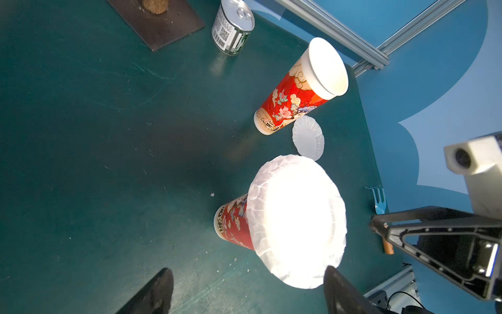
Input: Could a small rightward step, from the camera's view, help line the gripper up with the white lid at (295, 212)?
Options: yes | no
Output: yes
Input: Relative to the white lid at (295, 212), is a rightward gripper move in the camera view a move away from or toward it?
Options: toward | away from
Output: toward
